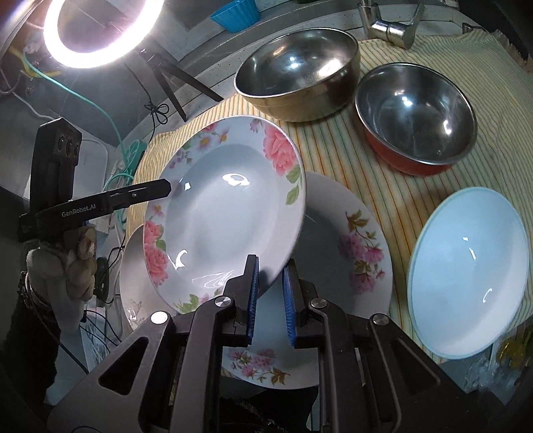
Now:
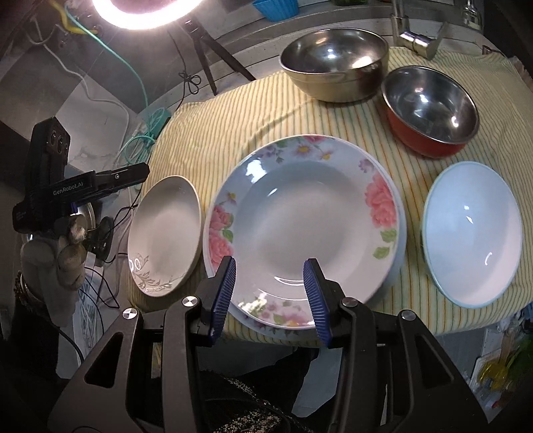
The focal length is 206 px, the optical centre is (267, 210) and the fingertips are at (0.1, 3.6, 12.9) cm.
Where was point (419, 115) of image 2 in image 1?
[403, 123]
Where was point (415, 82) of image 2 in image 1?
[395, 83]
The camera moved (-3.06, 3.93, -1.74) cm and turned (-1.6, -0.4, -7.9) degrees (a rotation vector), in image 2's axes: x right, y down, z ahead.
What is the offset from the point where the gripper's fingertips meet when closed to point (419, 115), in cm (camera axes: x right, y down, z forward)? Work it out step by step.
Same point in image 1: (403, 123)
Lens distortion: too large to triangulate
Depth by eye ≈ 16.5 cm
Right of the camera ≈ 17.2 cm
Down from the camera ≈ -10.8 cm
From the fingertips = (right, down, depth) - fingertips = (17.2, -10.8, 16.5) - (0.1, 3.6, 12.9) = (17.1, -14.4, 3.6) cm
Between the fingers? no
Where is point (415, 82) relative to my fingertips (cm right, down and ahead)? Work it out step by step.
Same point in image 1: (395, 83)
Lens distortion: too large to triangulate
Depth by eye ≈ 15.2 cm
Right of the camera ≈ 16.9 cm
Down from the camera ≈ -14.6 cm
From the fingertips = (right, down, depth) - fingertips = (16.9, -14.6, 15.2) - (0.1, 3.6, 12.9) = (16.8, -18.2, 2.3) cm
Between the fingers? no
